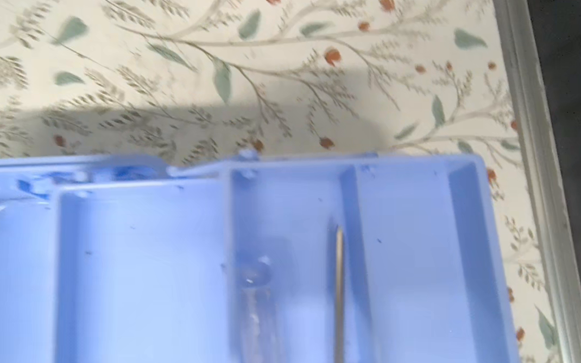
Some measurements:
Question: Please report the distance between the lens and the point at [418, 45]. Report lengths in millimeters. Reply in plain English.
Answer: In this image, the depth of the point at [418, 45] is roughly 345 mm.

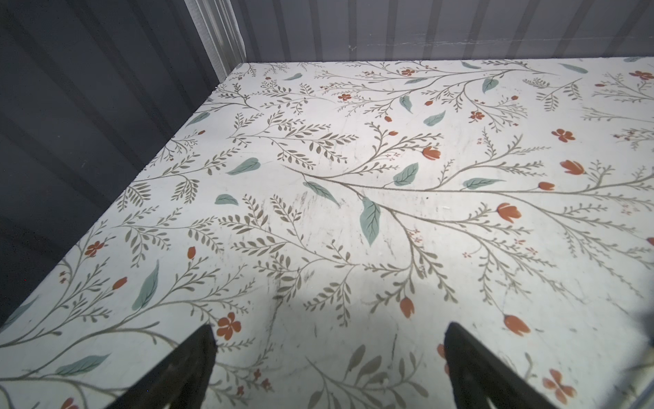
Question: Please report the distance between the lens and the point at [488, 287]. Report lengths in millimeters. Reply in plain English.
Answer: In this image, the depth of the point at [488, 287] is roughly 139 mm.

